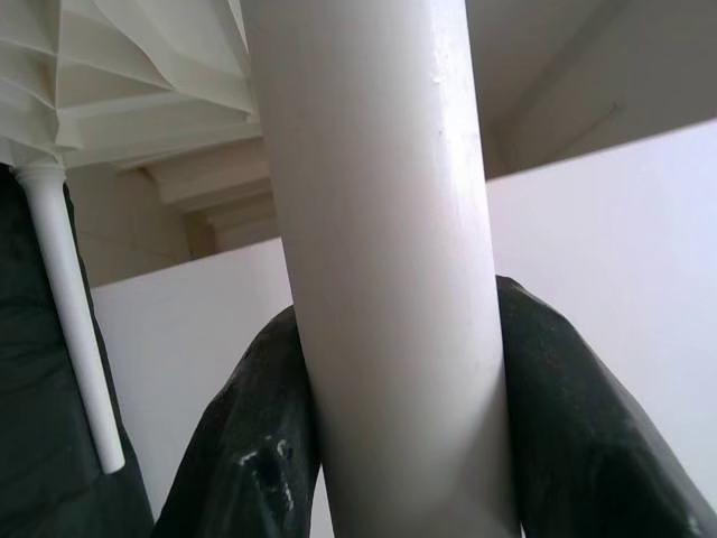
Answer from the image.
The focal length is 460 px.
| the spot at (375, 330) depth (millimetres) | 63 |
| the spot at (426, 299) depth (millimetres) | 62 |
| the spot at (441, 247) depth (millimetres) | 63 |
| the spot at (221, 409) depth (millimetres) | 63 |
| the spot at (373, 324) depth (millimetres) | 63 |
